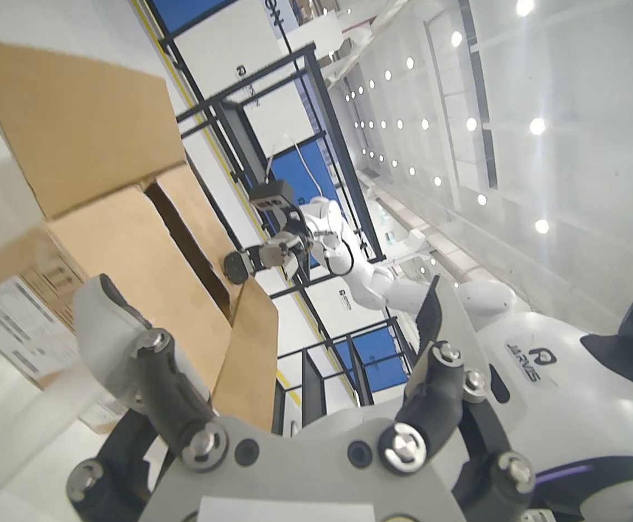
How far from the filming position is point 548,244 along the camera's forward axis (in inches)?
177.46

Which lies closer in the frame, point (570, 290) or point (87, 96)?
point (87, 96)

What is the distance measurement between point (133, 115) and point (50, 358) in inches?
11.49

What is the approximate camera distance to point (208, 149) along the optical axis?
2.814 meters

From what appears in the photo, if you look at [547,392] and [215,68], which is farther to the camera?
[215,68]

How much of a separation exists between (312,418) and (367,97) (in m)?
6.396

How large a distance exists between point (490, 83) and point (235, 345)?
5.448 meters

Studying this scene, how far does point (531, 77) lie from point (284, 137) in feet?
12.016

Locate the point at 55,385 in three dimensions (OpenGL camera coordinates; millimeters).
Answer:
(-203, -96, -182)

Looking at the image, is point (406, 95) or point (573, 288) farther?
point (406, 95)

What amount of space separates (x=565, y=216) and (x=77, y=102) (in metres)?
5.657

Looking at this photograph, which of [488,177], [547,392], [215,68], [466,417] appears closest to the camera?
[466,417]

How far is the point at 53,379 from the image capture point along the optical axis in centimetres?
24.4

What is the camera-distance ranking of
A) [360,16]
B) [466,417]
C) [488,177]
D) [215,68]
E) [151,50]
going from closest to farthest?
[466,417]
[151,50]
[215,68]
[360,16]
[488,177]

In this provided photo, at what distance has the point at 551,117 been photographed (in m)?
3.655

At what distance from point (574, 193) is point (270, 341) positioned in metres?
5.251

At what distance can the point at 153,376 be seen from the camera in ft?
0.220

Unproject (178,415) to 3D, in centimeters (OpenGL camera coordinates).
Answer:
(-3.4, -3.8, -6.2)

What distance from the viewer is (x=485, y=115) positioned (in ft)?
14.351

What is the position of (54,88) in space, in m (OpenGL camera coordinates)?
(-0.218, 0.145, -0.195)

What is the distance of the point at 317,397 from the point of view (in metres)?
1.670

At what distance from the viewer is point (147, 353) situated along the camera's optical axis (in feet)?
0.234

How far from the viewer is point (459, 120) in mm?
4743
